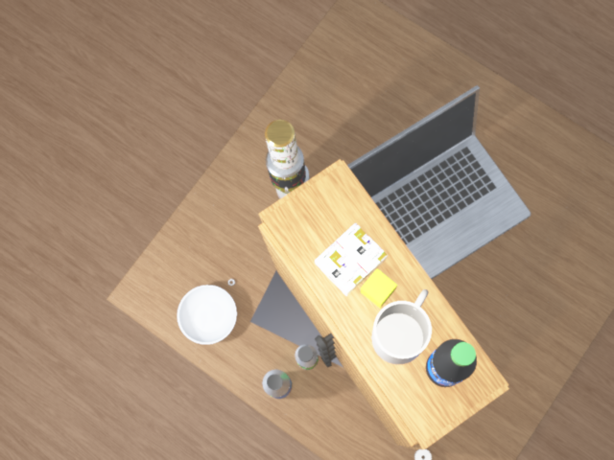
Operator: Tell me how wide the cube at [378, 288] is. Tell me briefly.
Robot: My estimate is 0.04 m.
Operator: distance camera the laptop at [441, 187]
Tell me briefly.
Robot: Estimated at 1.85 m.
